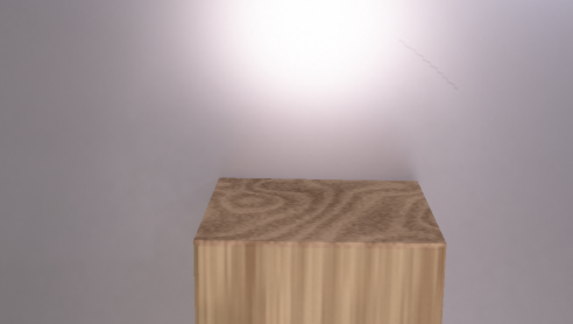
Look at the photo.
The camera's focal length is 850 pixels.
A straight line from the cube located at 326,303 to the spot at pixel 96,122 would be 78 mm long.
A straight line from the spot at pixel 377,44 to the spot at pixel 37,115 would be 83 mm long.
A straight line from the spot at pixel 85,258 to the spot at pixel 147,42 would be 57 mm long.
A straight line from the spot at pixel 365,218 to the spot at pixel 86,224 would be 75 mm long.
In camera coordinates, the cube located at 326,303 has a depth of 166 mm.
